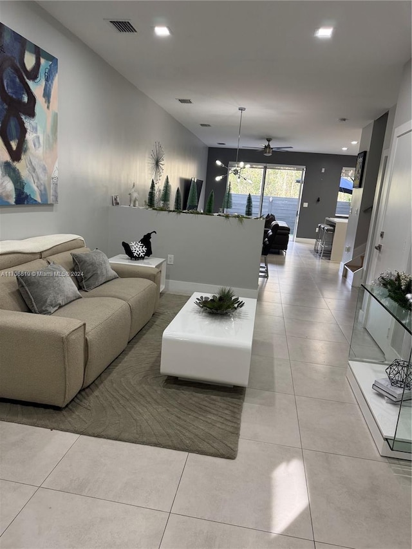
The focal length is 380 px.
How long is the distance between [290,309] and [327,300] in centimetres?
90

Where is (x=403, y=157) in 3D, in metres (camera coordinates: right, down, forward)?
(1.94, -1.15, 3.71)

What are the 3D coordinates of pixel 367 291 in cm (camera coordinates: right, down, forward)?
(131, 14, 304)

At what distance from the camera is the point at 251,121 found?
295 inches

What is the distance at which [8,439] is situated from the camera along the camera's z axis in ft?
6.53

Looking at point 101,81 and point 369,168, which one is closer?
point 101,81

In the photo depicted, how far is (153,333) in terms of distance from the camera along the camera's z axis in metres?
3.57

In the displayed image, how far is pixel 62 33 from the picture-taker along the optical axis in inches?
141

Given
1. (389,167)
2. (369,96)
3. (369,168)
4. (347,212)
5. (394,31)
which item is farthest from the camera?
(347,212)

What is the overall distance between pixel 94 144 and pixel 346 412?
382 centimetres

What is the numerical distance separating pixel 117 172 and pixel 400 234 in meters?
3.62

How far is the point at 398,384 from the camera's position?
2.45 meters

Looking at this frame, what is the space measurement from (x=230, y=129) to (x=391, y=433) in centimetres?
769

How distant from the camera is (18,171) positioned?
10.2 feet

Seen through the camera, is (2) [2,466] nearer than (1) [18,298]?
Yes

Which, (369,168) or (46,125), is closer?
(46,125)

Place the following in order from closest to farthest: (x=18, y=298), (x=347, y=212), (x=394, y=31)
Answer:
(x=18, y=298) → (x=394, y=31) → (x=347, y=212)

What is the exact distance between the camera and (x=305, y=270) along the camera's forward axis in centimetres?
757

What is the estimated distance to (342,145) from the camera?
941cm

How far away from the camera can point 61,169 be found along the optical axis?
12.4 feet

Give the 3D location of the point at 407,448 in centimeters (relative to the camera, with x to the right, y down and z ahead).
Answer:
(110, 95, 206)

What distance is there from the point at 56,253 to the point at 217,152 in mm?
9859

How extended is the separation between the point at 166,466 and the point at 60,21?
12.7 ft
